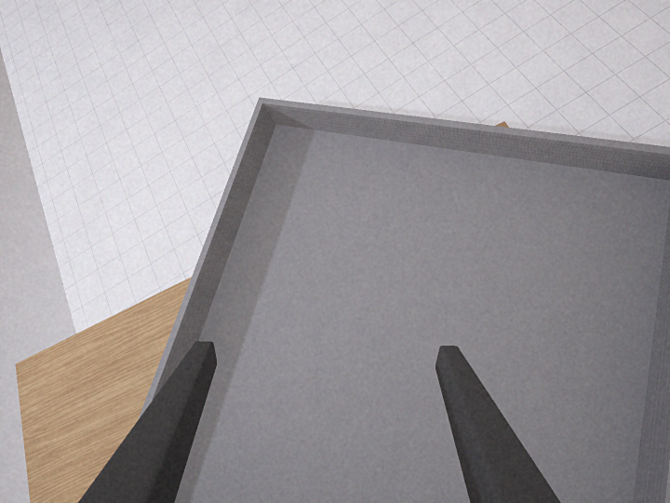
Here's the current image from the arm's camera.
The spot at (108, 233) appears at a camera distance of 34.9 cm.
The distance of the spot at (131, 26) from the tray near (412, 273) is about 40.2 cm.
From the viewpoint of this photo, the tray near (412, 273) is 27.3 cm away.
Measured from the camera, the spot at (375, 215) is 29.1 cm away.
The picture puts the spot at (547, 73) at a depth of 29.4 cm.
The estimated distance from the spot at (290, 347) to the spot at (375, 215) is 11.5 cm.
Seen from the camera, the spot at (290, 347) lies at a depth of 27.9 cm.
